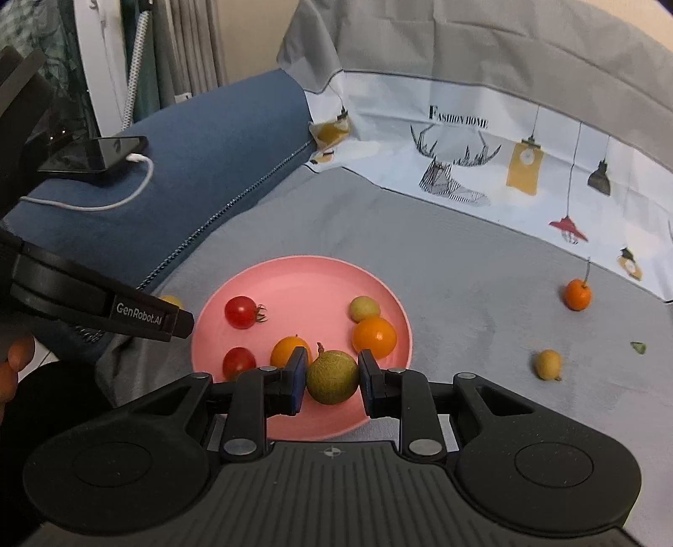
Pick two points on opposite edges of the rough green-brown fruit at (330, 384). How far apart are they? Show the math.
True size ≈ 2.4 cm
Endpoints: (323, 404), (343, 351)
Apparent size = √((343 - 323)² + (404 - 351)²) = 57 px
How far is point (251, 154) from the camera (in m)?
0.42
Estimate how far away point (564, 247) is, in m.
0.39
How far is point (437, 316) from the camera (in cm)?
31.8
